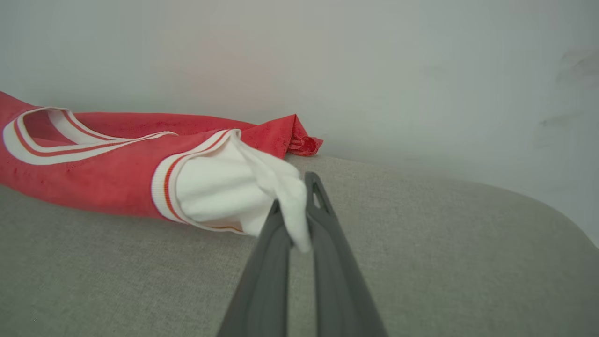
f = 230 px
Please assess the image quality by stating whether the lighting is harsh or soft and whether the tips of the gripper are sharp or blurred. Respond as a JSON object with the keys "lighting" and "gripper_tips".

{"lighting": "soft", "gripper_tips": "blurred"}

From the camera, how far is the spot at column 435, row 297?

I'd say 19.2cm.

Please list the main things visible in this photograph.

Red and white fabric, grey surface, pale wall, dark gripper

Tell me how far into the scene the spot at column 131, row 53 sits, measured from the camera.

Looks like 40.8cm.

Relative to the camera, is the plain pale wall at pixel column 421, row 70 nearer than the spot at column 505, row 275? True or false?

false

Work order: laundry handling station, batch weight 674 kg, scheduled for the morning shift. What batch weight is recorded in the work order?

674 kg

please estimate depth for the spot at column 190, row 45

The depth is 38.0cm.

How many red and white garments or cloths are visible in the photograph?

There is one red and white cloth item visible.

